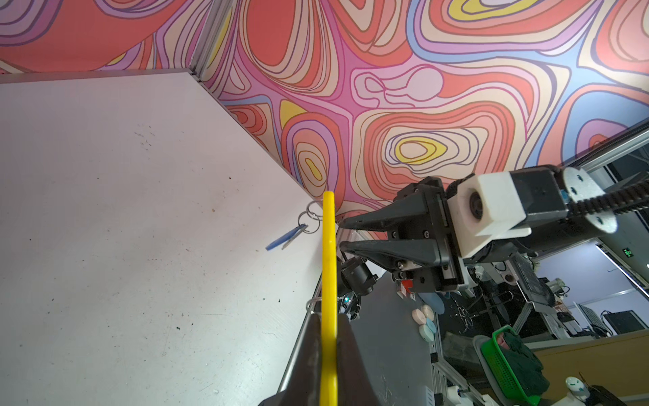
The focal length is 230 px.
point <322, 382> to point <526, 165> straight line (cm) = 85
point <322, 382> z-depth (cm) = 7
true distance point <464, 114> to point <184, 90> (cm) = 83
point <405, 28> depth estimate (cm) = 59
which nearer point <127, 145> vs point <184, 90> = point <127, 145>
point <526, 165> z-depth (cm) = 66
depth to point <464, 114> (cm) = 64
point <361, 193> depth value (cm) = 85
